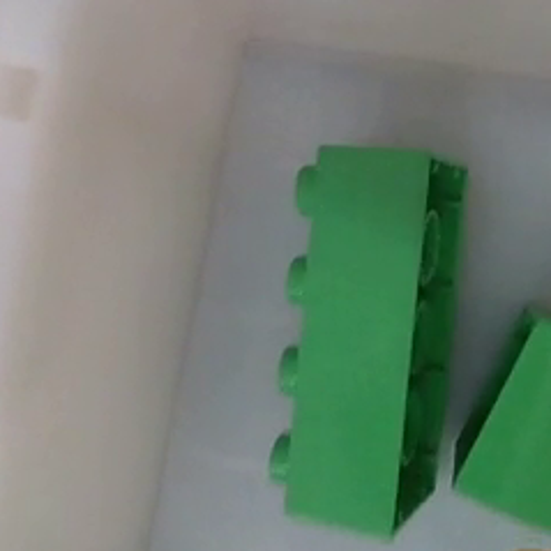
Need the green lego at [372, 284]'s length. Answer in mm. Format: JSON Answer: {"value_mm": 62}
What's the depth to the green lego at [372, 284] (mm)? Format: JSON Answer: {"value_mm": 146}
